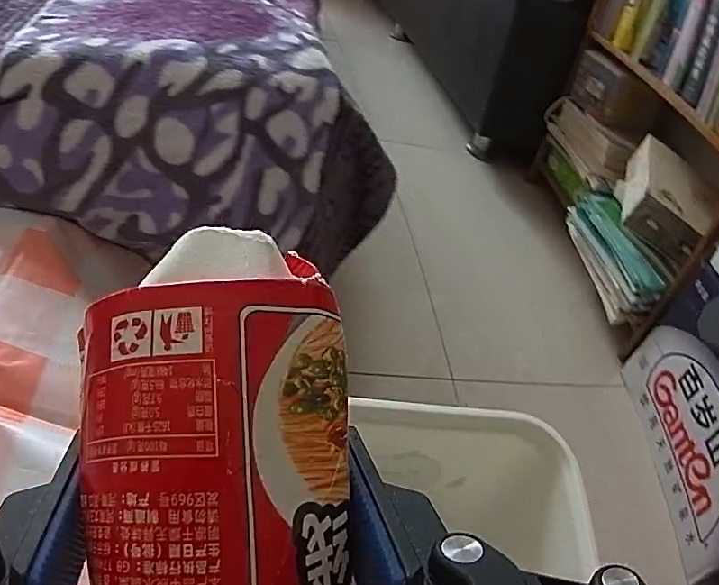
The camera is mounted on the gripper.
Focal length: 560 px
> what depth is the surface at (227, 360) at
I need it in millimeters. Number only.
86
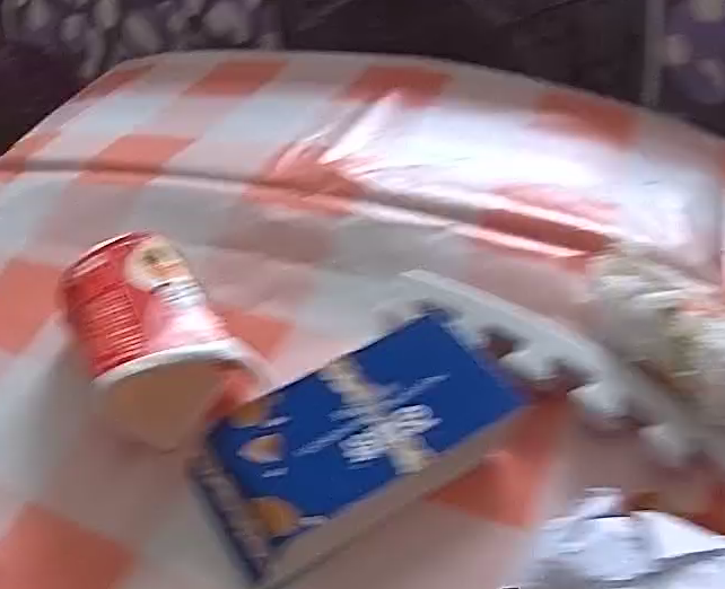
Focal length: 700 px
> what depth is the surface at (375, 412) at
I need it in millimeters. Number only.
223
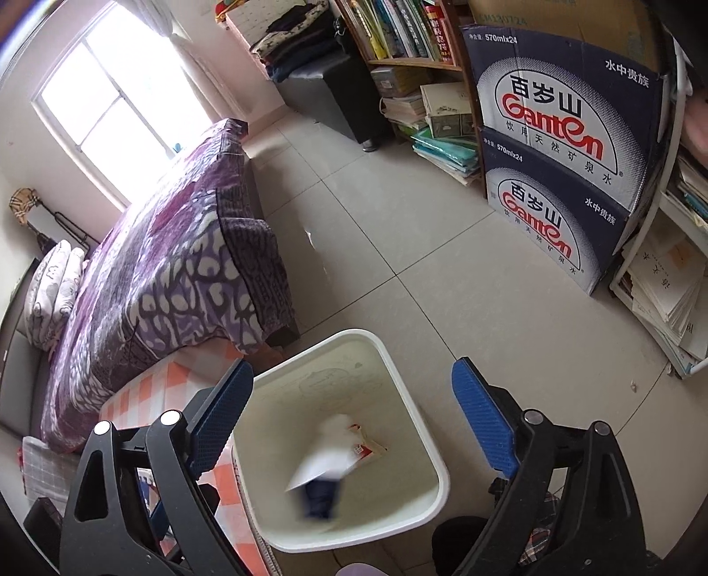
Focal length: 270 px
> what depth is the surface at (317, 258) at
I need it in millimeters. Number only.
788
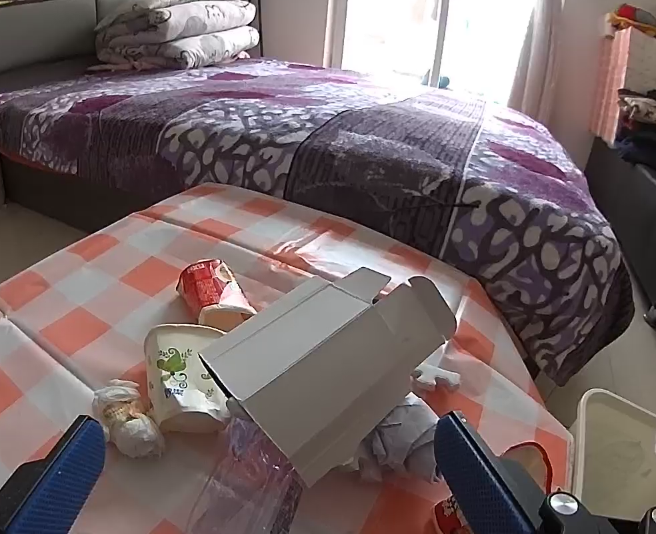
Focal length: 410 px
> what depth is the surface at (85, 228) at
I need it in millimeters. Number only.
964
